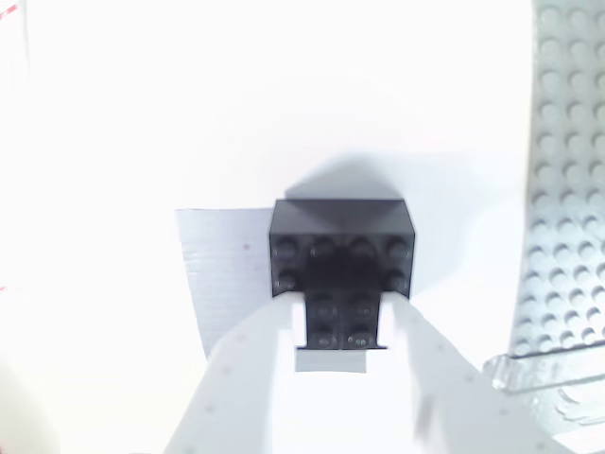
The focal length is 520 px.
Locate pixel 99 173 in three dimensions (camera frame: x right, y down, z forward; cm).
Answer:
(-6.5, -1.0, 13.2)

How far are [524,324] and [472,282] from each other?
0.024 m

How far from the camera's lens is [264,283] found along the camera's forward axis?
5.62 inches

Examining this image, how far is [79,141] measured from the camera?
12.9 cm

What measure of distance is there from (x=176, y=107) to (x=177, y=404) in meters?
0.108

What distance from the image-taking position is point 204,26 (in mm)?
115

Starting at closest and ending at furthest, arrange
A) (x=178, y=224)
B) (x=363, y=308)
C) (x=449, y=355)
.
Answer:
(x=449, y=355) < (x=363, y=308) < (x=178, y=224)

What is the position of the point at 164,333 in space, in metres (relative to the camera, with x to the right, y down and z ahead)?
(-0.053, 0.040, 0.154)

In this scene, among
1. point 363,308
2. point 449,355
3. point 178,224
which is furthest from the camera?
point 178,224

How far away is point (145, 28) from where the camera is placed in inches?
4.53

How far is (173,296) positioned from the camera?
147 mm

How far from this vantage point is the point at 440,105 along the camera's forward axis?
0.389 ft

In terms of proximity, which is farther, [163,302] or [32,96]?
[163,302]

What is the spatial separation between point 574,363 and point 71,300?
172 millimetres

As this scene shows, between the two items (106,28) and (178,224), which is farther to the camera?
(178,224)

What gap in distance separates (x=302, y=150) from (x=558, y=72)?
2.64 inches

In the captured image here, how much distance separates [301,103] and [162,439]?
146 mm

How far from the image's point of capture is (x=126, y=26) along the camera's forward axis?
0.377 feet

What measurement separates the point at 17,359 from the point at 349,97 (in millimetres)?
174

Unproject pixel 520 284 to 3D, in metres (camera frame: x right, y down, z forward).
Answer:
(0.054, 0.022, 0.137)

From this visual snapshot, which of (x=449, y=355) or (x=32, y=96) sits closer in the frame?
(x=449, y=355)

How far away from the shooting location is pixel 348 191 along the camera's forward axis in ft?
0.426

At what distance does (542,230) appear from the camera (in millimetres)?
129
